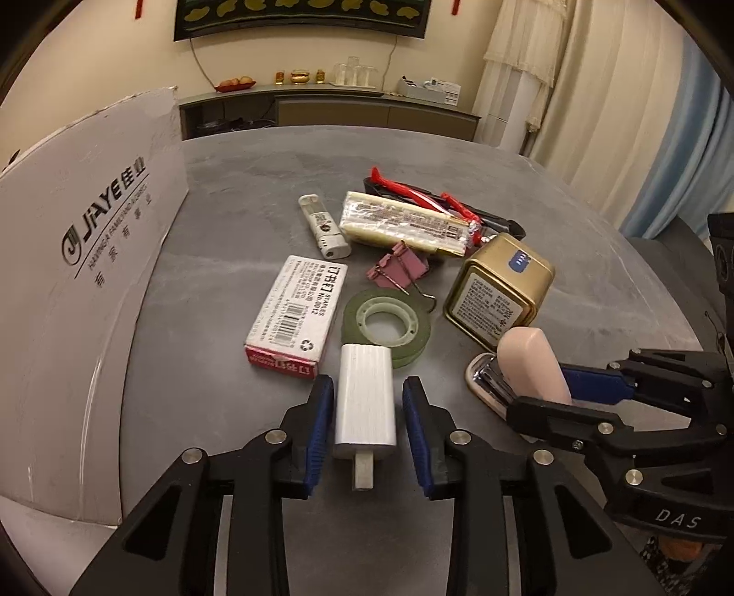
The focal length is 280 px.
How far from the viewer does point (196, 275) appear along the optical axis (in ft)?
0.547

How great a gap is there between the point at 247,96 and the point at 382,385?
1.488 m

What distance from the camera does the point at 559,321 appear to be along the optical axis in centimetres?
18.6

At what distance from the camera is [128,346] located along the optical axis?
12.0 cm

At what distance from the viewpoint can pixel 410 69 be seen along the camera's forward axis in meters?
1.280

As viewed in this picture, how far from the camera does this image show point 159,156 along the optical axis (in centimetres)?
15.4

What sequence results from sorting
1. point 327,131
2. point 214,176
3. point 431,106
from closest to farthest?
point 214,176
point 327,131
point 431,106

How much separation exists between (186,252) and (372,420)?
7.27 inches

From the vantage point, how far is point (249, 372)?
13.1cm

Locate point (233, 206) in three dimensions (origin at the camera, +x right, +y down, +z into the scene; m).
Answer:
(-0.122, -0.095, 0.226)

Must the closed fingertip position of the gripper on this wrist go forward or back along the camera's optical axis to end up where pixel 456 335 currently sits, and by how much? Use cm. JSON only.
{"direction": "forward", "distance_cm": 3.3}

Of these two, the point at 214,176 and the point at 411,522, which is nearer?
the point at 411,522

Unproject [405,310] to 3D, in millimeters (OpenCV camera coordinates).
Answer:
(23, 0, 162)

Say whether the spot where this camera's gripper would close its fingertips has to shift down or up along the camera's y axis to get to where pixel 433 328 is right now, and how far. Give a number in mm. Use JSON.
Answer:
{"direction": "up", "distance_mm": 24}

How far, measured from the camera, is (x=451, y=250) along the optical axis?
0.157 meters

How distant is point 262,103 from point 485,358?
176.1 cm

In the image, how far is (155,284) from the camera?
0.515 ft

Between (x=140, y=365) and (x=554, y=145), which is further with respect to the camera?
(x=554, y=145)

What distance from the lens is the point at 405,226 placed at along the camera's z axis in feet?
0.514

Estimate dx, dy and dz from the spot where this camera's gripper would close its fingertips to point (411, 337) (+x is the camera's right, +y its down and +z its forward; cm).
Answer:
(2.4, -2.0, 2.0)

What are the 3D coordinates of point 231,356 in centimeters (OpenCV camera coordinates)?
(-7.1, 2.4, 13.5)

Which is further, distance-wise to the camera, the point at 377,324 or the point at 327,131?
the point at 327,131

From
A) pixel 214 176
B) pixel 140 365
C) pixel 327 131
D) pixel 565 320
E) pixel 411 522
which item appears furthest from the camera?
pixel 327 131

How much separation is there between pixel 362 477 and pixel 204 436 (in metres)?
0.076

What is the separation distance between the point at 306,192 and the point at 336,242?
0.333ft

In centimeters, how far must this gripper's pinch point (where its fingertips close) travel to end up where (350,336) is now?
2.7

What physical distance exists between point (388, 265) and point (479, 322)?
6.3cm
